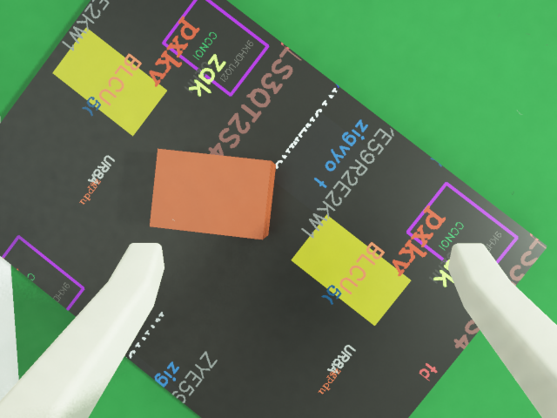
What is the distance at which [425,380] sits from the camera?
10.29 inches

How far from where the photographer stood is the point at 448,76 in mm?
271

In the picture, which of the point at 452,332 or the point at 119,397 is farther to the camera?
the point at 119,397

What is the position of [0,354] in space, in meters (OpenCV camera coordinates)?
(-0.142, 0.074, 0.289)

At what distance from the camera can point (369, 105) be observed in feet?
0.896

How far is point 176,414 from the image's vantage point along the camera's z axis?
282 millimetres

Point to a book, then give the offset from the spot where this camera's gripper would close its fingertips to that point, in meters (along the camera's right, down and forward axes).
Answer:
(232, 304), offset (-0.030, 0.031, 0.103)

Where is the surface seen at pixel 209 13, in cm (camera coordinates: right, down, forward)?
(-3.2, -9.1, 26.4)

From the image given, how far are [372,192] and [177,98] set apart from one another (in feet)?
0.332

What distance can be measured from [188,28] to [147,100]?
0.039 m

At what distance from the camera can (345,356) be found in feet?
0.865

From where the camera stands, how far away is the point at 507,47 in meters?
0.269

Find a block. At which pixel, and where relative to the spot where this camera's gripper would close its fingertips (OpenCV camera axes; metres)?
[212,194], offset (-0.036, -0.020, 0.072)

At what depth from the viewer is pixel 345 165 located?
26.2 cm

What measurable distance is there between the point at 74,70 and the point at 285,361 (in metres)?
0.170

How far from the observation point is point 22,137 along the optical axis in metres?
0.271

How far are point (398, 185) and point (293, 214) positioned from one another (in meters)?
0.050
